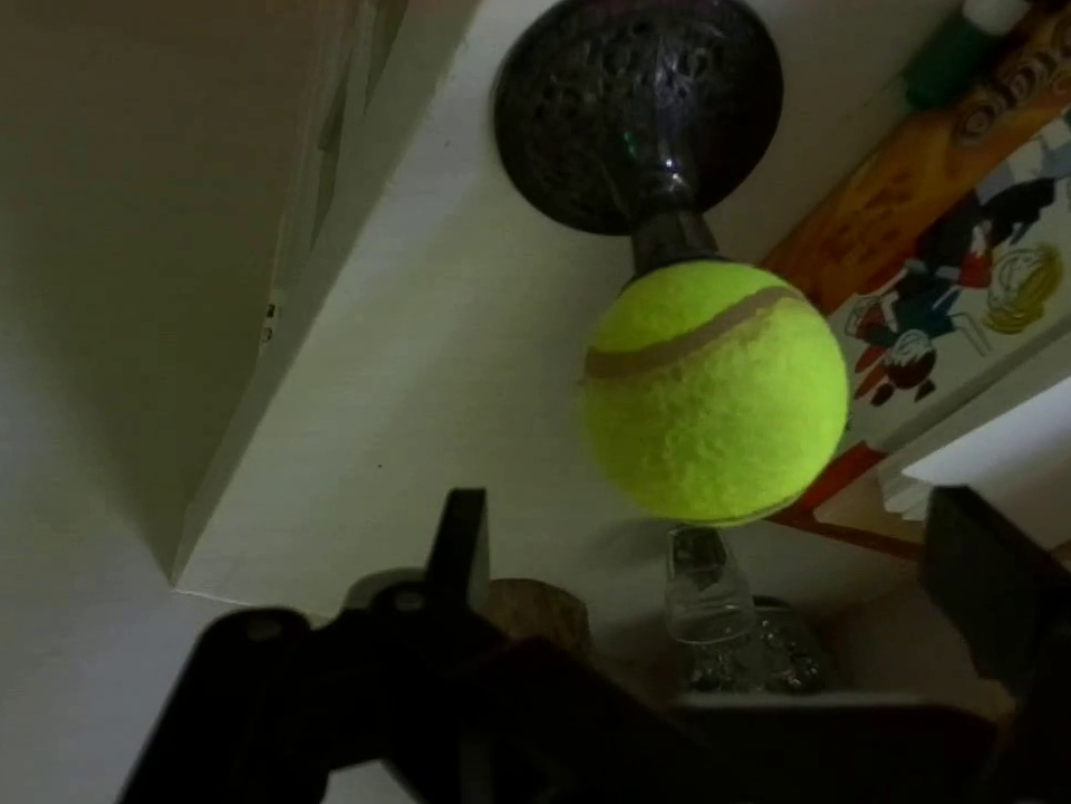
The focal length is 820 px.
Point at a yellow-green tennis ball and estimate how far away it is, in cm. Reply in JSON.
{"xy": [716, 377], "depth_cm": 17.1}
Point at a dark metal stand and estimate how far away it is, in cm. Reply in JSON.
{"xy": [637, 85], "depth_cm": 24.4}
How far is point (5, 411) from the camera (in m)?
0.510
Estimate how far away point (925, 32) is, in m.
0.253
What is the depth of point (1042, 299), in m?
0.212
